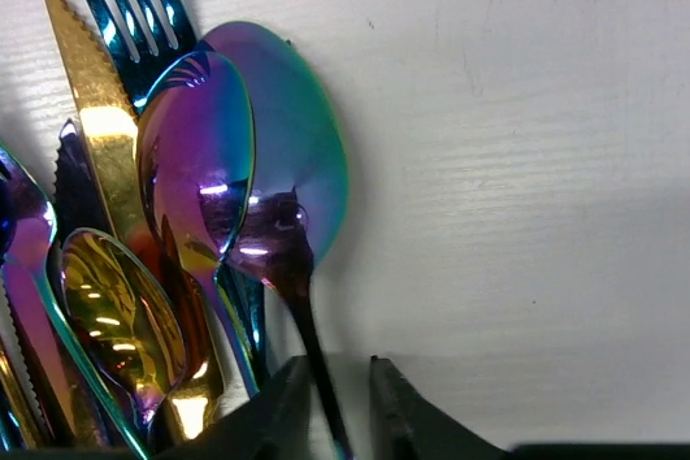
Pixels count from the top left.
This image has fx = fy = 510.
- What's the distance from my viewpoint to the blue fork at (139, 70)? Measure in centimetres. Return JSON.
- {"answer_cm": 13.2}
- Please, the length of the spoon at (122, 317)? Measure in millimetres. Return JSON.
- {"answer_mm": 49}
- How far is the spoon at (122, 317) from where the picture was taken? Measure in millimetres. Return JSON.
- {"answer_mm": 132}
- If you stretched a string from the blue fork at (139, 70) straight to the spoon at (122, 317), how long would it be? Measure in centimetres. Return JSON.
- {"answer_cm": 6.4}
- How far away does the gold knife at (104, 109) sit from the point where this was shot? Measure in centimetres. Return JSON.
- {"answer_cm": 13.5}
